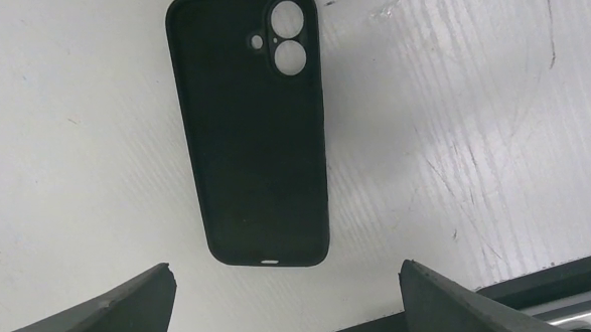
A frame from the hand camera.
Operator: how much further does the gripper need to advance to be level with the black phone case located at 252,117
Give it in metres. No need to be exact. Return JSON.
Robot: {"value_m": 0.10}
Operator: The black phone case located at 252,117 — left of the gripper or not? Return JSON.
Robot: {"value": true}
